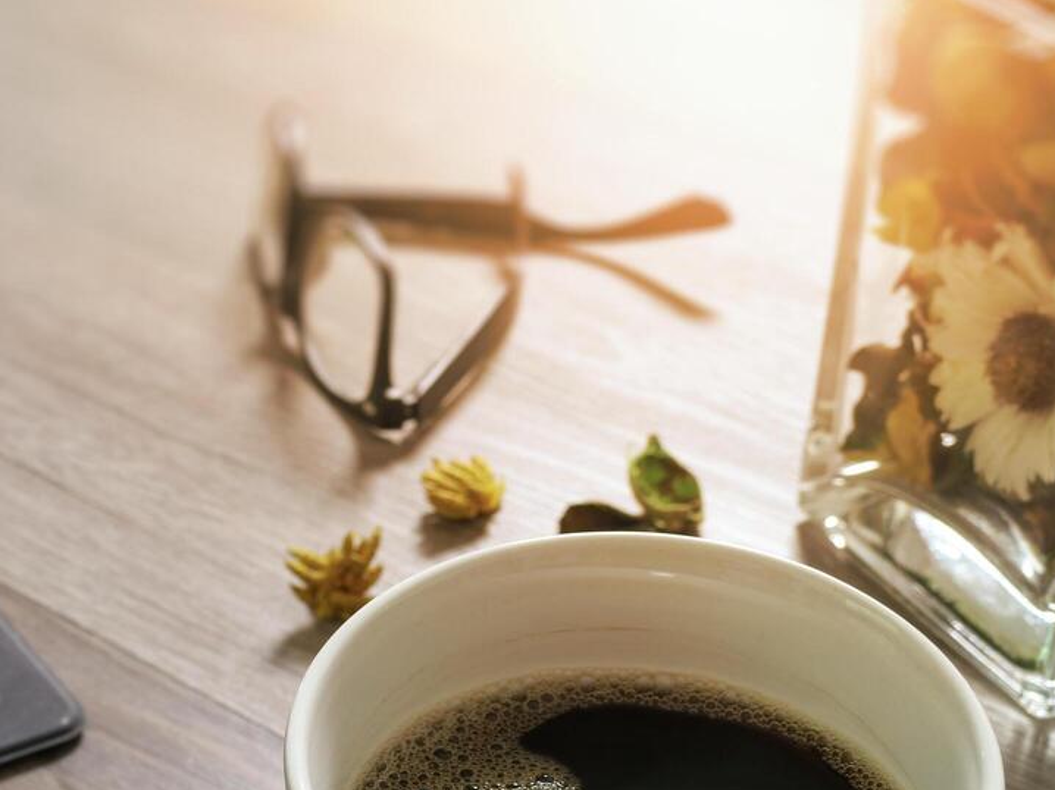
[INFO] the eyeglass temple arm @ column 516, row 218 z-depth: 681 millimeters
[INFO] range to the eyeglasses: 692 millimeters
